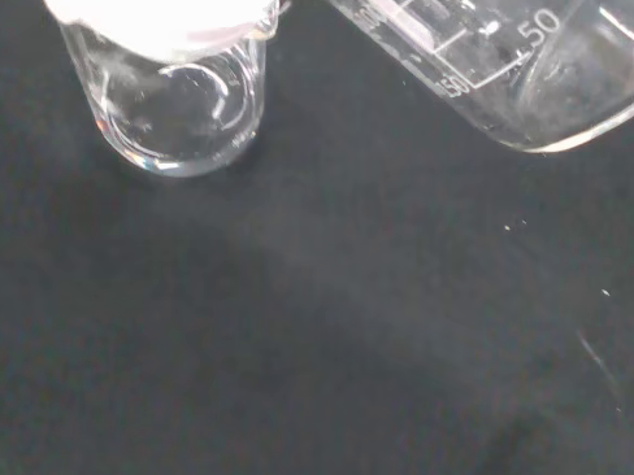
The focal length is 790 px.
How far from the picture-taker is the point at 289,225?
0.29 m

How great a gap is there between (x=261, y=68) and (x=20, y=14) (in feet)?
0.34

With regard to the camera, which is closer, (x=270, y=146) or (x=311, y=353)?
(x=311, y=353)

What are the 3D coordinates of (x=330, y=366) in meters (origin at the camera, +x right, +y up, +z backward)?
(0.005, -0.045, -0.274)

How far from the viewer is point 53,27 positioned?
1.021 ft

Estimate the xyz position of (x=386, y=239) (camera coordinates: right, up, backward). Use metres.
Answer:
(0.026, -0.001, -0.293)

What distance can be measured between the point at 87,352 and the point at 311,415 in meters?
0.08

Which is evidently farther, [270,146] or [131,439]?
[270,146]

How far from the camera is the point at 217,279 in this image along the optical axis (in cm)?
28.2

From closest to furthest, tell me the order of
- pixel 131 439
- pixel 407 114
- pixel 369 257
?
pixel 131 439
pixel 369 257
pixel 407 114

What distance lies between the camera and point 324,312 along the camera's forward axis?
28.1 cm

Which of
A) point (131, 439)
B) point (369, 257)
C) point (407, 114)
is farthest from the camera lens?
point (407, 114)

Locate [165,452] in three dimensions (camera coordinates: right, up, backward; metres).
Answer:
(-0.049, -0.069, -0.259)

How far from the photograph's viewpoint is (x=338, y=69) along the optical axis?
31.7cm

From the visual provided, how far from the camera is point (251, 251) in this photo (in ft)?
0.94

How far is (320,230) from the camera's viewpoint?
0.29 meters

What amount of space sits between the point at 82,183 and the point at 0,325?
0.188ft

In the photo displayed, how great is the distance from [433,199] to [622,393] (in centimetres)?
9.5

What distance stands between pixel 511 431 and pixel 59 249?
0.551 ft

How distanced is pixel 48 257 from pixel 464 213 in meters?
0.15

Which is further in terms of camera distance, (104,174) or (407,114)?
(407,114)

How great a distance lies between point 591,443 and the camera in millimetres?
273

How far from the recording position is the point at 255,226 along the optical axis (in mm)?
290
